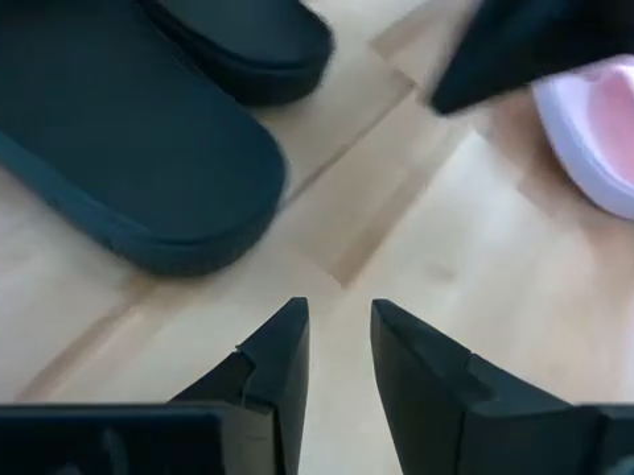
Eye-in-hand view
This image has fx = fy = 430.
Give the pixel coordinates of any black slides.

<102, 119>

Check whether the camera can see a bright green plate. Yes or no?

no

